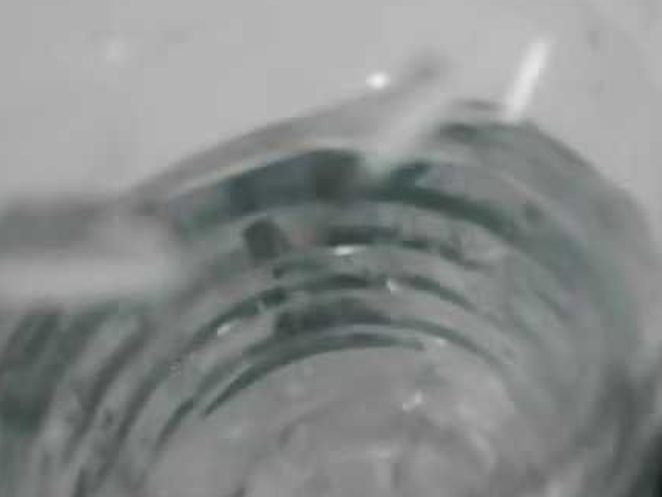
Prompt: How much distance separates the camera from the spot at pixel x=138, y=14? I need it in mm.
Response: roughly 347 mm

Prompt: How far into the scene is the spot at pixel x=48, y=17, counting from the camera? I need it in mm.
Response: roughly 357 mm

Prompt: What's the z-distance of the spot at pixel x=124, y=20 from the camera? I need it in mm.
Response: roughly 345 mm

